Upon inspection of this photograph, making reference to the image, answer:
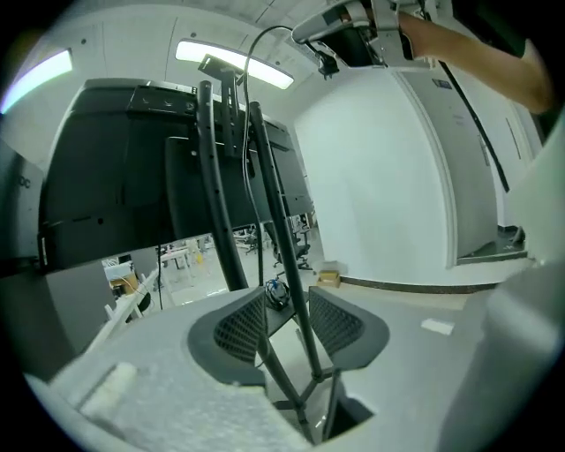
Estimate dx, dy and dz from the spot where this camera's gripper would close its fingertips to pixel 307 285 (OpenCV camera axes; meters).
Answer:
(0.325, 0.795, 1.595)

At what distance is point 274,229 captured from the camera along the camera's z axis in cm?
43.8

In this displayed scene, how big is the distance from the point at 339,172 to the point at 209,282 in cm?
288.7

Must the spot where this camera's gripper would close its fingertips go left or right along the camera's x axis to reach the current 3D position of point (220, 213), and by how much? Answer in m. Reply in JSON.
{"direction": "left", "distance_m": 0.147}

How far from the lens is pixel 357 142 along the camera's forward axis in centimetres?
113.2

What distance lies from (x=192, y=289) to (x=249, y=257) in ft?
6.15

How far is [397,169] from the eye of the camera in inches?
36.13

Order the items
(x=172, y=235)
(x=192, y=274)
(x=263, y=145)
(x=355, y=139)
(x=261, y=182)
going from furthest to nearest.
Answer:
(x=192, y=274) > (x=355, y=139) > (x=261, y=182) > (x=263, y=145) > (x=172, y=235)

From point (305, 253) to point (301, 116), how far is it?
2.00 meters

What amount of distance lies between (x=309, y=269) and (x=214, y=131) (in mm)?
2167

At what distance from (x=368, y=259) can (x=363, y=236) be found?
262mm

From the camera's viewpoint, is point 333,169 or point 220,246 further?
point 333,169

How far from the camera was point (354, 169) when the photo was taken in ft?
4.05

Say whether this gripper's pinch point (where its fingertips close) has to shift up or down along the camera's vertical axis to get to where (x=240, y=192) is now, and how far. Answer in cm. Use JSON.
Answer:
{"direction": "up", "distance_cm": 15.7}

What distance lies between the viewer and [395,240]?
1.04m

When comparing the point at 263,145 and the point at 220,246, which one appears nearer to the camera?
the point at 220,246

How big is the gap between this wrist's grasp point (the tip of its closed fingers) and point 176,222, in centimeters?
32.0

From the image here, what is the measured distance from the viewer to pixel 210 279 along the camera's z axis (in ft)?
8.20

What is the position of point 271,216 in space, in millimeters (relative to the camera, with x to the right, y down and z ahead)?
(-39, -23, 439)

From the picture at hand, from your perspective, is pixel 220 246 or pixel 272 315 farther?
pixel 272 315

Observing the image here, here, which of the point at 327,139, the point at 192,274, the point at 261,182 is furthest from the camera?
the point at 192,274

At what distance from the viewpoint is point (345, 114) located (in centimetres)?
113.0

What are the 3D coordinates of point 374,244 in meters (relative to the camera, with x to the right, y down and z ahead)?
(0.939, 0.212, 1.206)

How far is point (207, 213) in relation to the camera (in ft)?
0.92

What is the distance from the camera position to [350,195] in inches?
52.16

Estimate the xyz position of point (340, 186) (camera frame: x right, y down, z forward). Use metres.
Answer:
(0.639, -0.413, 1.398)

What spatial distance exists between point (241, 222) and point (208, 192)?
15.3 cm
